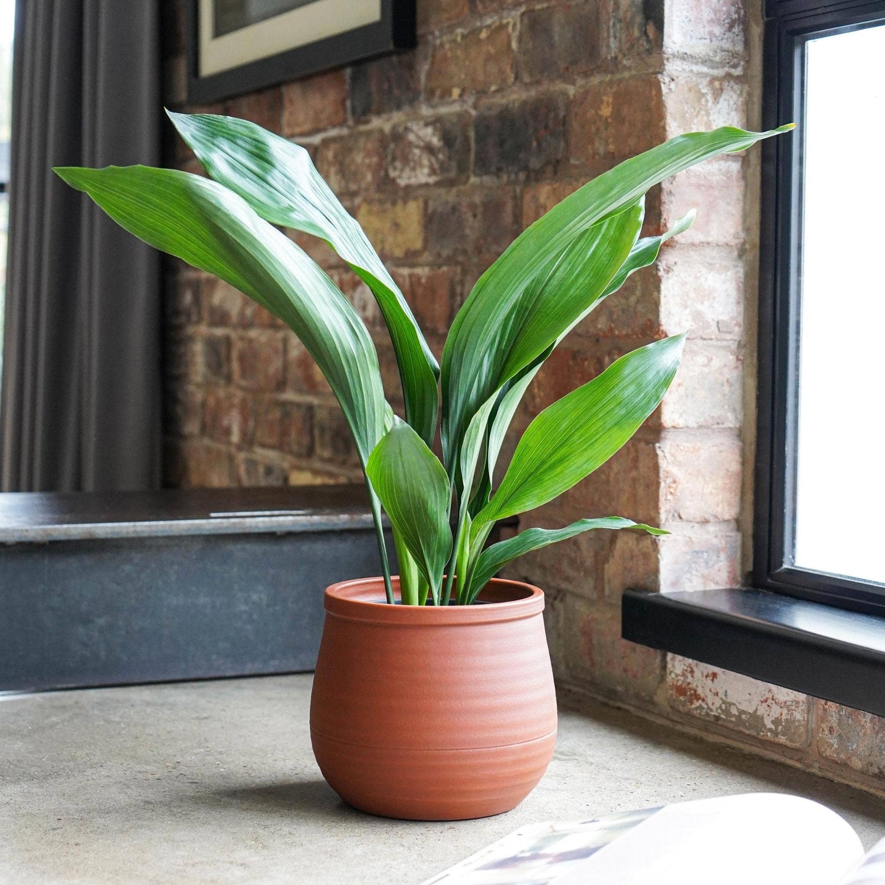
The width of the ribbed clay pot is 0.18 m.
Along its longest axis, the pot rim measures 0.16 m.
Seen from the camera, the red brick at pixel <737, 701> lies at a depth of 1.61 m.
